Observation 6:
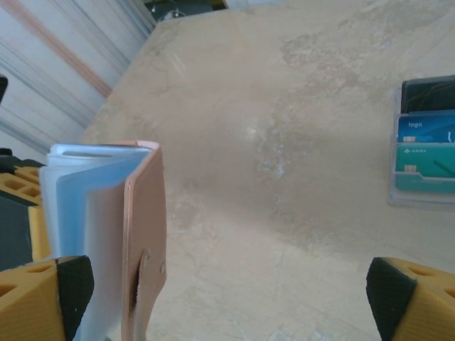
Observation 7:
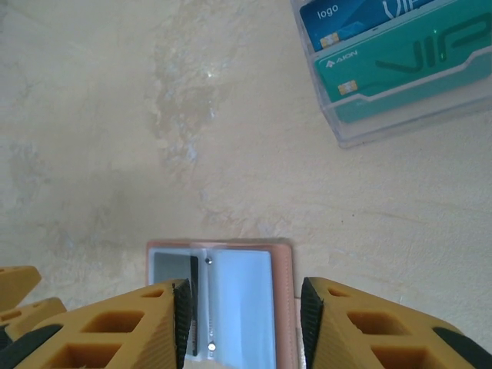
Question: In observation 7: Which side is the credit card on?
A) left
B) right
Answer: B) right

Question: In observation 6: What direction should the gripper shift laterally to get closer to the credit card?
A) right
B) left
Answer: A) right

